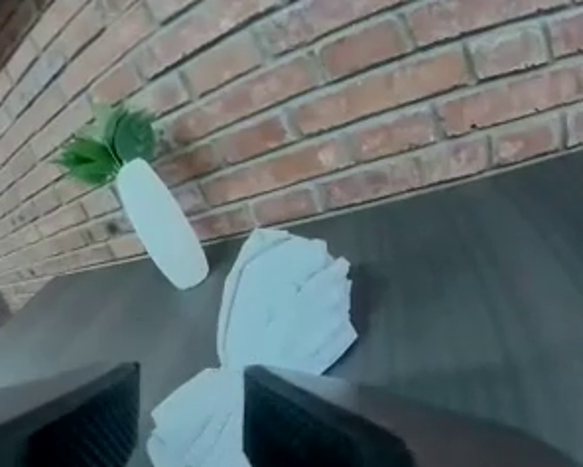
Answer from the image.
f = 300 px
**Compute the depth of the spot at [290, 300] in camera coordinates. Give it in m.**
0.233

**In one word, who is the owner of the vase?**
Unknown

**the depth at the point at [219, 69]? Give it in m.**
0.378

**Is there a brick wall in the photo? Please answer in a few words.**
Yes, behind the dark surface.

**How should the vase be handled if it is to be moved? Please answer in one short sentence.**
Grip it gently around its body and keep it upright.

